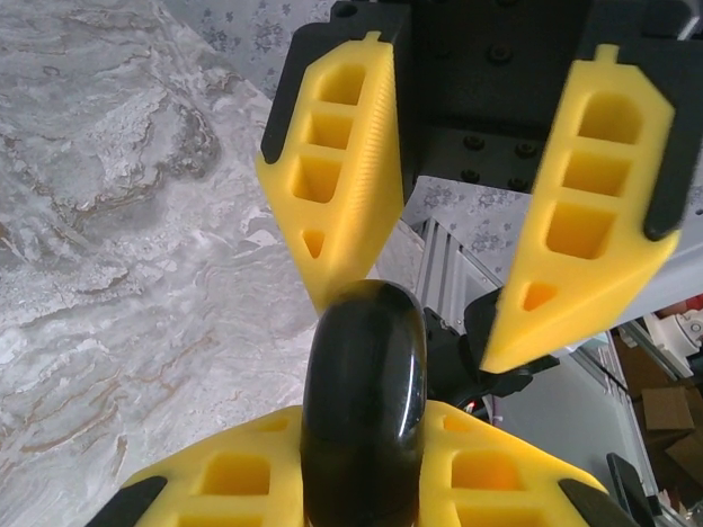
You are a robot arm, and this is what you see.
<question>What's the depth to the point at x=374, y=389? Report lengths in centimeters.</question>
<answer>Roughly 6.2 centimeters</answer>
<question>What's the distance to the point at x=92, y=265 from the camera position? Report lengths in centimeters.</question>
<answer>Roughly 31.7 centimeters</answer>
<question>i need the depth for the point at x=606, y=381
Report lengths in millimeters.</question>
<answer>Roughly 886 millimeters</answer>
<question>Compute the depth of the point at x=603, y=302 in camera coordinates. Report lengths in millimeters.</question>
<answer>Roughly 79 millimeters</answer>
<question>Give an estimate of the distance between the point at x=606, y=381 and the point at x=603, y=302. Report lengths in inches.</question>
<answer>Roughly 37.8 inches</answer>
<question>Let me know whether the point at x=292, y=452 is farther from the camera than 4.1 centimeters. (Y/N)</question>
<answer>Y</answer>
